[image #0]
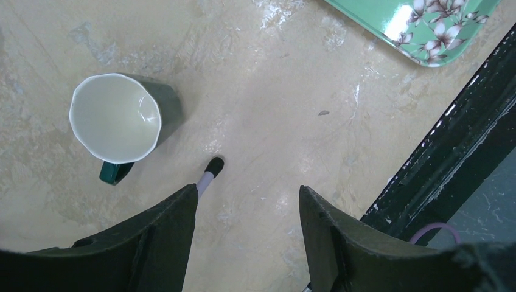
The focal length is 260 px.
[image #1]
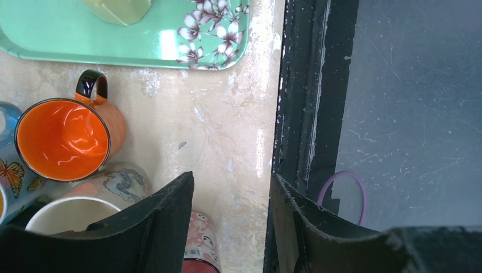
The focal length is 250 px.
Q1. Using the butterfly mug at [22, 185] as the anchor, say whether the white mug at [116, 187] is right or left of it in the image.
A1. Right.

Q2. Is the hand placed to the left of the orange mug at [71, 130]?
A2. No.

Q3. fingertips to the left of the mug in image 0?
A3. No.

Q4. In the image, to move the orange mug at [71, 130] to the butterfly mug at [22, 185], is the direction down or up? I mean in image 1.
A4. Down.

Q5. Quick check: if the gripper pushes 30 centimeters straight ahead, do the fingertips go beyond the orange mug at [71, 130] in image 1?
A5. Yes.

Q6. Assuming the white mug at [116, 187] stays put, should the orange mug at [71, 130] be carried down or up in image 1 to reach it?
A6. Down.

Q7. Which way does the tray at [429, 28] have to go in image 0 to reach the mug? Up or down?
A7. Down.

